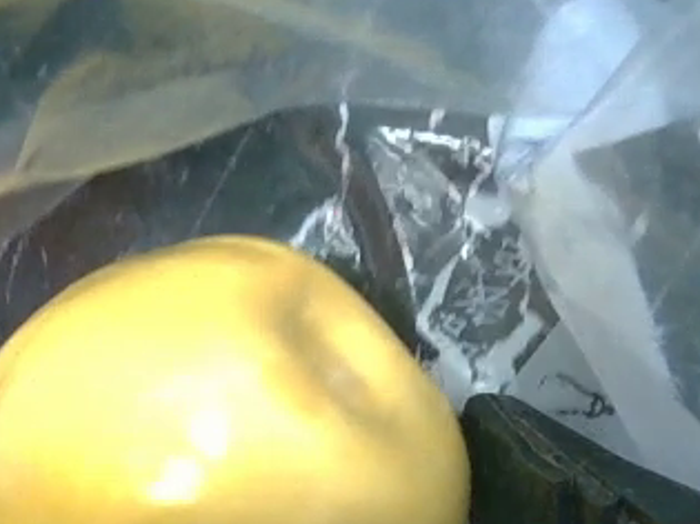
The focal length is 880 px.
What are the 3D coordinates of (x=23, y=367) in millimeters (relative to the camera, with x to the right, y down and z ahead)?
(-44, 14, 113)

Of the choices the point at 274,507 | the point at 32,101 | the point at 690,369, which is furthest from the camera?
the point at 690,369

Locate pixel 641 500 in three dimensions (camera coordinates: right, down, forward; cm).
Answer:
(3.1, 2.6, 9.6)

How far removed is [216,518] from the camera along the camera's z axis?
10.2 centimetres

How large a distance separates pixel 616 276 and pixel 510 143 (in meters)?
0.03

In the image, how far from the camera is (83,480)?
0.10 m

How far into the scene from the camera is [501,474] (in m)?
0.13

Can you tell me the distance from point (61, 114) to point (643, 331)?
0.326 feet

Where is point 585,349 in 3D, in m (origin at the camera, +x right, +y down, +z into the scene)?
(0.039, 0.015, 0.151)

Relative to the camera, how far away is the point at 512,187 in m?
0.16

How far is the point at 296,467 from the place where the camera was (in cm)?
10.5

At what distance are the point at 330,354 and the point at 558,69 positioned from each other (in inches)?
2.74

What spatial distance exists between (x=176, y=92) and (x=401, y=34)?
0.144 feet

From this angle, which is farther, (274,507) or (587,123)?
(587,123)

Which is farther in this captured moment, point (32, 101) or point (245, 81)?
point (245, 81)

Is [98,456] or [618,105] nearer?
[98,456]

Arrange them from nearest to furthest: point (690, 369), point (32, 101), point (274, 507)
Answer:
point (274, 507), point (32, 101), point (690, 369)

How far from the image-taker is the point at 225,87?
0.16 m

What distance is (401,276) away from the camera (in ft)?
0.53

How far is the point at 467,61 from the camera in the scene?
16.0cm

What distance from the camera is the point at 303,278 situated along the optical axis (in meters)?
0.12

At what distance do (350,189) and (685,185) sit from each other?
57 millimetres

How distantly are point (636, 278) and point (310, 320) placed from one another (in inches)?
2.38
